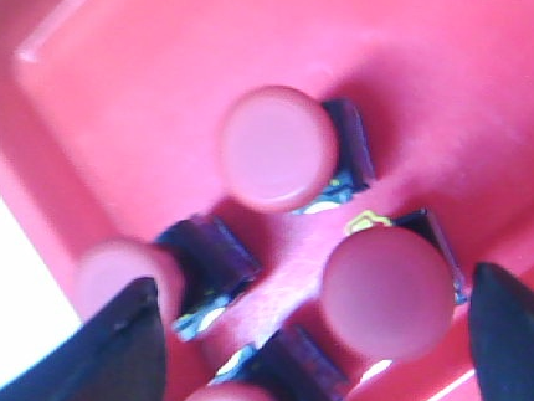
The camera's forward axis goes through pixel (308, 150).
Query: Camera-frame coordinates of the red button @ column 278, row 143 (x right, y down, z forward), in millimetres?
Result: (-9, -2, 178)
